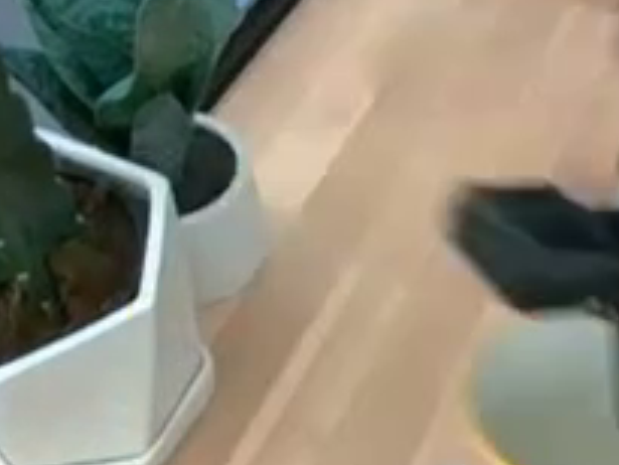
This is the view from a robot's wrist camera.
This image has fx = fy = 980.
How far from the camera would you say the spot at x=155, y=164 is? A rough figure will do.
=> 0.56 metres
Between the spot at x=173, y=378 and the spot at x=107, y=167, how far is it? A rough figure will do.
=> 0.11 metres
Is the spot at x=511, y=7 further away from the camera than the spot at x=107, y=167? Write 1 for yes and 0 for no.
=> 1
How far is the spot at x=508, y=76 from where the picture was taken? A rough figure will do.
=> 0.75 metres
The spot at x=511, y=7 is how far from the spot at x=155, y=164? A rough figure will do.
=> 0.37 metres
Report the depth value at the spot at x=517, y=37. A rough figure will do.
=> 0.78 metres
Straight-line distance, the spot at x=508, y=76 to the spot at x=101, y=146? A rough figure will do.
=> 0.33 metres
